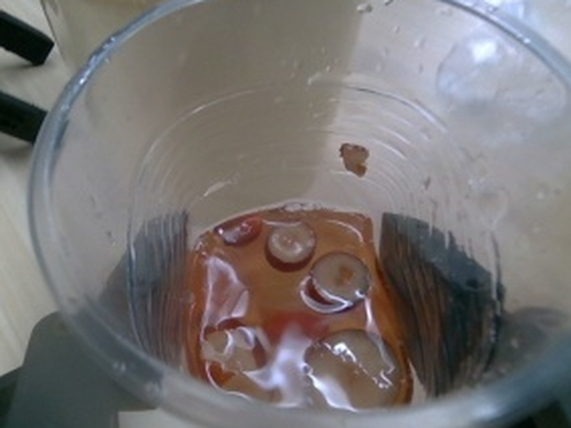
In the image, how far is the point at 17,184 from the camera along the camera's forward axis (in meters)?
0.245

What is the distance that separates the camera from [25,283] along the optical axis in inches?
8.06

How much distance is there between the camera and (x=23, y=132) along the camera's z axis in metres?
0.250

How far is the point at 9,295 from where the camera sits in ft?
0.657

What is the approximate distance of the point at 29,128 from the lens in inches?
9.86

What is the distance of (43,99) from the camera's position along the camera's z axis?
0.971 feet

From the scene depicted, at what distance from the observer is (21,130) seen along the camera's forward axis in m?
0.248

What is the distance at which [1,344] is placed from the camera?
18.5cm

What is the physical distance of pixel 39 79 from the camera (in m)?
0.311
